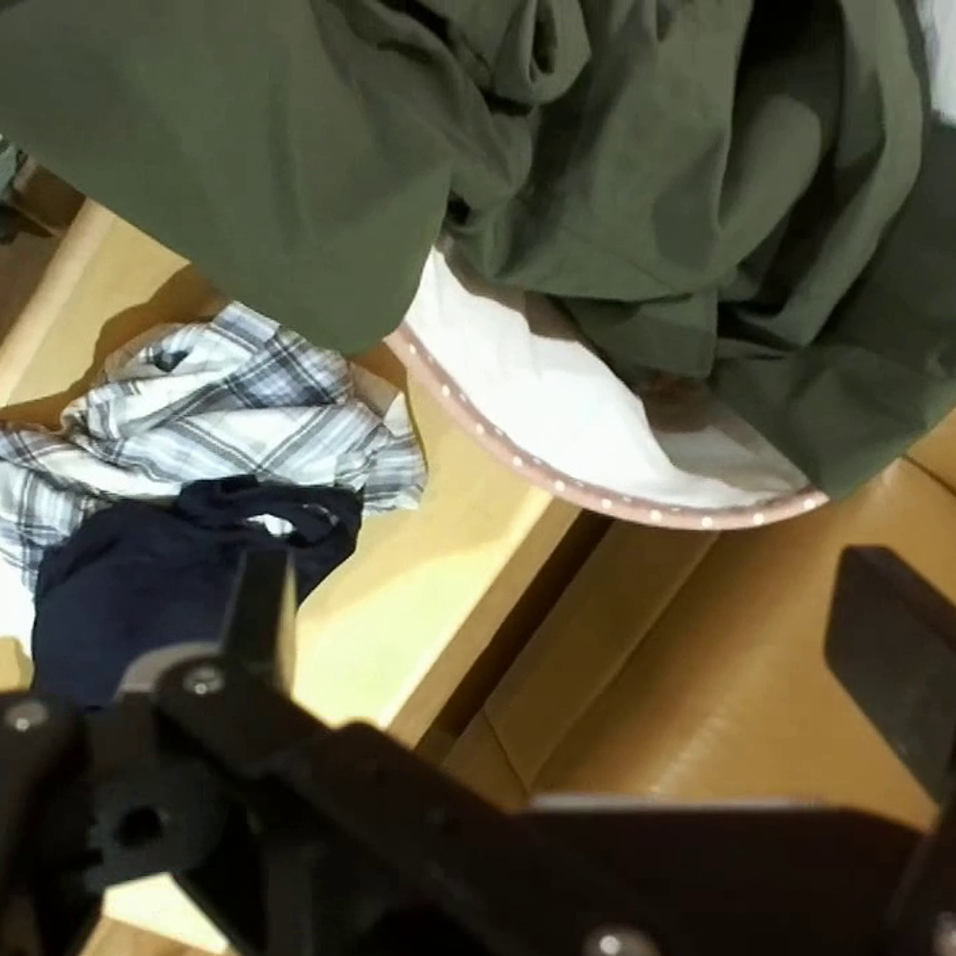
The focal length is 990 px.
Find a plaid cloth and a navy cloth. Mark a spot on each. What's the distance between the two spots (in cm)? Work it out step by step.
Plaid cloth: at (229, 402), depth ≈ 77.9 cm
Navy cloth: at (138, 578), depth ≈ 82.2 cm
Gap across the image ≈ 16.4 cm
Depth gap = 82.2 - 77.9 = 4.3 cm
Distance = √(gap across the image² + depth gap²) = √(16.4² + 4.3²) = 17.0 cm
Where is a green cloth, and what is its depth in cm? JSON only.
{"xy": [681, 160], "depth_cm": 44.8}
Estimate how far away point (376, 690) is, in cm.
99.0
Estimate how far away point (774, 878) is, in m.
0.087
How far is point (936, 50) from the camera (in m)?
0.465
